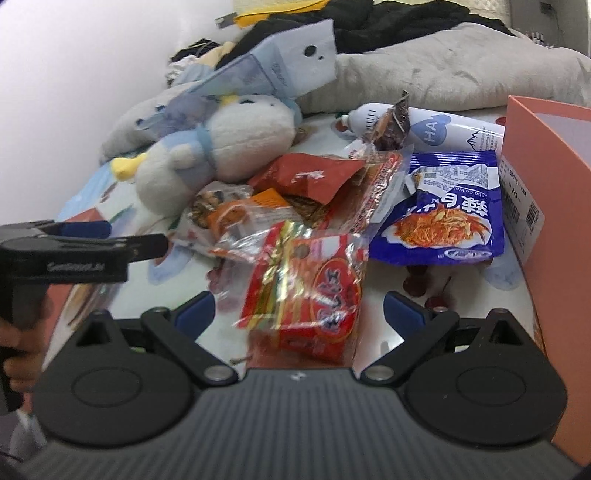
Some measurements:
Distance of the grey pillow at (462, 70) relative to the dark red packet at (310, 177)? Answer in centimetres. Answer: 37.8 cm
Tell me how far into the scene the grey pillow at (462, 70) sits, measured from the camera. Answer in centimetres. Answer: 36.0 cm
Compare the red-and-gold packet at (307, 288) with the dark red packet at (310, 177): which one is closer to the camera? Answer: the red-and-gold packet
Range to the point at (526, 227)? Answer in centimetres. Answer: 16.6 cm
